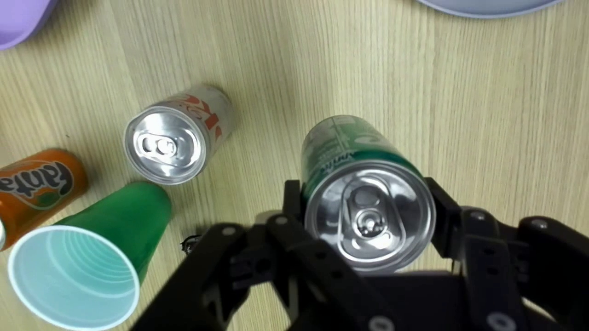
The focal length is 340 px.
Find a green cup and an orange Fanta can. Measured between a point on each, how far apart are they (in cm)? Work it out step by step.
Green cup: pixel (119, 213), depth ≈ 26.9 cm
Orange Fanta can: pixel (41, 179), depth ≈ 28.2 cm
Difference in the image plane ≈ 7.7 cm
Depth difference = 28.2 - 26.9 = 1.3 cm
Straight-line distance = √(difference in the image plane² + depth difference²) = √(7.7² + 1.3²) = 7.8 cm
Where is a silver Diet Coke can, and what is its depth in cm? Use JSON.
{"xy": [165, 145], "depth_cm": 22.0}
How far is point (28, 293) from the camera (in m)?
0.25
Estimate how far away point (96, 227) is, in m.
0.24
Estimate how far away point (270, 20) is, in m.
0.30
